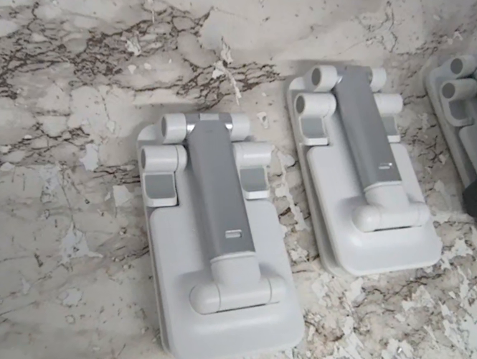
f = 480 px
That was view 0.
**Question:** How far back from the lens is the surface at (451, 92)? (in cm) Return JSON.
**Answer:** {"answer_cm": 32.5}

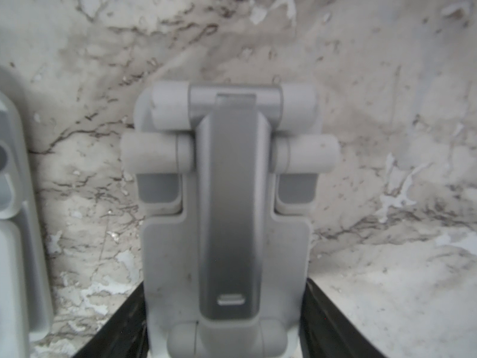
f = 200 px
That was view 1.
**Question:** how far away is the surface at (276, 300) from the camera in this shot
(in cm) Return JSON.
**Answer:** {"answer_cm": 8.3}

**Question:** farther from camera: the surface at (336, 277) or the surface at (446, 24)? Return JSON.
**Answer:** {"answer": "surface at (336, 277)"}

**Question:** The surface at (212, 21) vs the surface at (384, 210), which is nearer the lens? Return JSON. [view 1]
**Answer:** {"answer": "surface at (212, 21)"}

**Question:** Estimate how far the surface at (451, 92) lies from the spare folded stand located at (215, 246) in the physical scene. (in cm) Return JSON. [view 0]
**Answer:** {"answer_cm": 19.7}

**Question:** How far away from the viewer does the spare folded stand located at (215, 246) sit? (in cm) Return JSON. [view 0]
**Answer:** {"answer_cm": 21.6}

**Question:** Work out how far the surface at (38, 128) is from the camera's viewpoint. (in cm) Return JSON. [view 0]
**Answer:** {"answer_cm": 22.8}

